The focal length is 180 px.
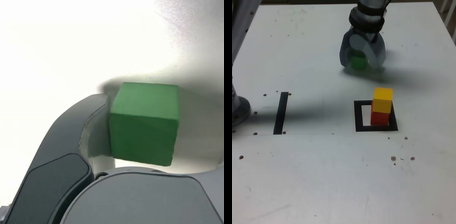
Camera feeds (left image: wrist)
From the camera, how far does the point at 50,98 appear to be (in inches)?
6.58

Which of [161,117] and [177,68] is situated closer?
[161,117]

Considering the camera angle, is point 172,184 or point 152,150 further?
point 152,150

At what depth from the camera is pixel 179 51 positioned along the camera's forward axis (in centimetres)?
11.4

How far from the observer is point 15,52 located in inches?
5.78

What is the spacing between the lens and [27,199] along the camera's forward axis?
61 mm

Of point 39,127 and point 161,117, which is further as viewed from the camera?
point 39,127

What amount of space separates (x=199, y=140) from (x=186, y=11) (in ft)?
0.322

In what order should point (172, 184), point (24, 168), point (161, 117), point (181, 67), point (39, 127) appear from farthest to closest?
point (24, 168) → point (39, 127) → point (181, 67) → point (161, 117) → point (172, 184)

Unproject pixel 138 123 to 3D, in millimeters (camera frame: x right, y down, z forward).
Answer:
(15, 7, 105)

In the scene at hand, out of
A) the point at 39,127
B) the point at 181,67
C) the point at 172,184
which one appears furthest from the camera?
the point at 39,127

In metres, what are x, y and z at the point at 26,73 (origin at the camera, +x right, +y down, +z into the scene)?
(-0.075, -0.034, 0.157)

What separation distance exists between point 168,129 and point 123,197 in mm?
58

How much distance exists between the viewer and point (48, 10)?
0.120 metres

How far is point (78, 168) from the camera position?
0.226ft

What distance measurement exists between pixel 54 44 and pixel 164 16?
79 millimetres

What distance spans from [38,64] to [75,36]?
1.72 inches

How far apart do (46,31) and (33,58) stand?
0.028 metres

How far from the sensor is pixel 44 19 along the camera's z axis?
4.92 inches

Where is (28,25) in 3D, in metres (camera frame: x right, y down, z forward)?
(-0.061, -0.063, 0.130)

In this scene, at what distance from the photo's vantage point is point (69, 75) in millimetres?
147

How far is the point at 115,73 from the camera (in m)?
0.135
